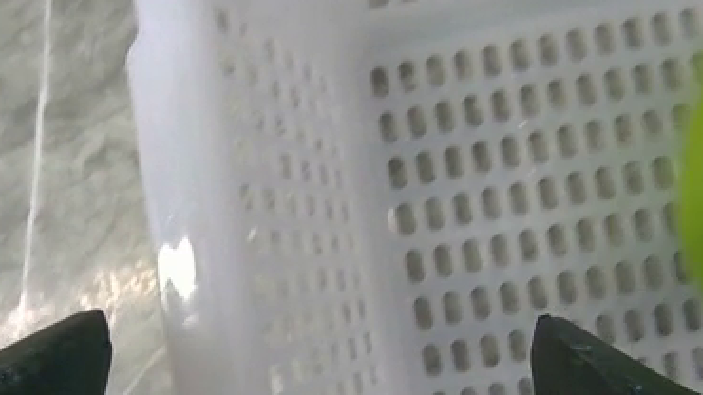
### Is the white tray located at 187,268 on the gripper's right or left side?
left

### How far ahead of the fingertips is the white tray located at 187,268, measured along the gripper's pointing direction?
1.0 centimetres

